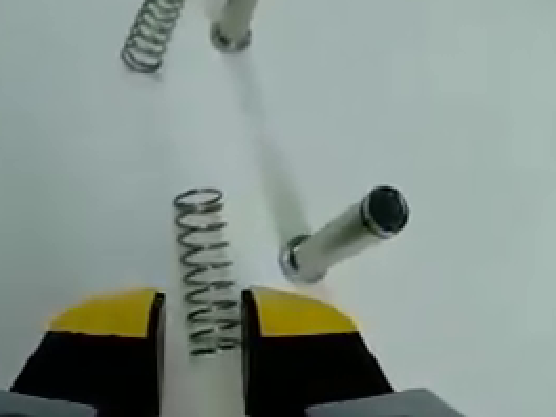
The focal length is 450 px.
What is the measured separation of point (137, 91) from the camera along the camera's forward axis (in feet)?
0.49

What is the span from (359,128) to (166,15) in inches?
3.54

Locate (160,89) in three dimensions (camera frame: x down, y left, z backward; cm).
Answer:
(-4.3, 4.2, -15.3)

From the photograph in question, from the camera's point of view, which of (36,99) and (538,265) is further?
(538,265)

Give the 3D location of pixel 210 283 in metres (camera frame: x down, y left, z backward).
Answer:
(0.024, 0.020, -0.136)

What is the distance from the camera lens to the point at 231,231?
5.66 inches

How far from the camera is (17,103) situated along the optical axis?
5.32 inches

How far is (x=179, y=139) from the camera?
0.15 metres

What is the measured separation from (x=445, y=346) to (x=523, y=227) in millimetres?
68

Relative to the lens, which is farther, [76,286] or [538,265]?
[538,265]

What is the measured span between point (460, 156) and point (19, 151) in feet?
0.57

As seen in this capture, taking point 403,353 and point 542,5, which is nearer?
point 403,353

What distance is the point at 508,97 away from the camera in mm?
206

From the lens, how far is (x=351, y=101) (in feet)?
0.57

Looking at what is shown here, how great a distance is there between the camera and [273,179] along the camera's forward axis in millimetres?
154

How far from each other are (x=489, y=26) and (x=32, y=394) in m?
0.27

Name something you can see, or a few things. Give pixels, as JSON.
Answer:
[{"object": "coiled wire spring", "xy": [202, 246]}]

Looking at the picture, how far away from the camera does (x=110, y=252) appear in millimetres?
130
